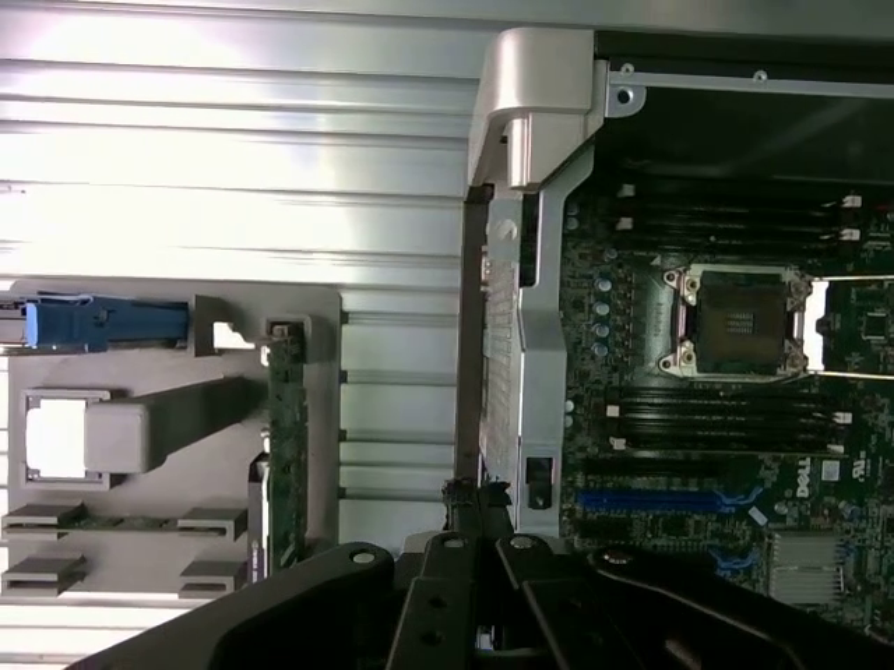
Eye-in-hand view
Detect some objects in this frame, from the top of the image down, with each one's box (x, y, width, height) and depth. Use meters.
1. gray plastic part: [468, 28, 134, 163], 0.201 m
2. green computer motherboard: [560, 176, 334, 463], 0.353 m
3. gray plastic part: [8, 278, 334, 317], 0.364 m
4. blue plastic part: [24, 295, 166, 57], 0.227 m
5. green computer motherboard: [264, 325, 45, 249], 0.310 m
6. gray plastic part: [85, 377, 178, 98], 0.223 m
7. gray plastic part: [18, 388, 105, 105], 0.349 m
8. blue plastic part: [577, 487, 184, 27], 0.354 m
9. gray plastic part: [1, 502, 86, 40], 0.338 m
10. gray plastic part: [177, 508, 70, 34], 0.341 m
11. blue plastic part: [708, 549, 52, 25], 0.351 m
12. gray plastic part: [1, 554, 86, 43], 0.339 m
13. gray plastic part: [177, 560, 70, 39], 0.342 m

